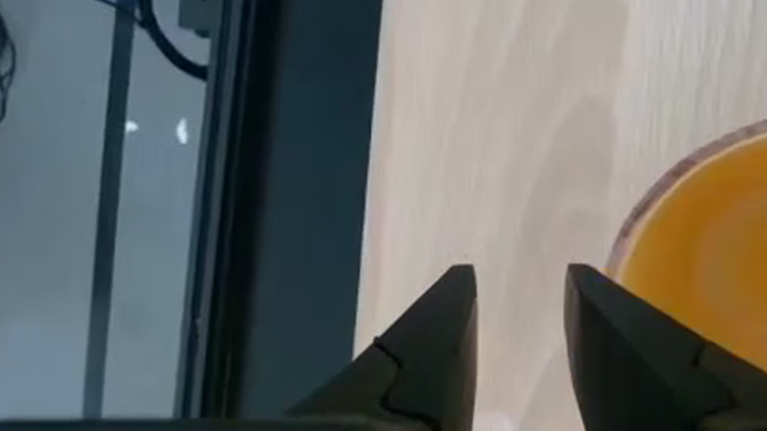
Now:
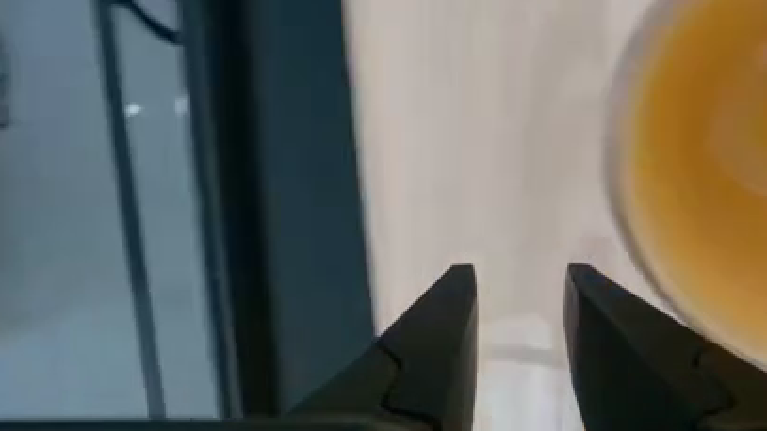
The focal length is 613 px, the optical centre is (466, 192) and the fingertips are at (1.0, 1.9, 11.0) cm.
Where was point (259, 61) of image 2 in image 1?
[279, 116]
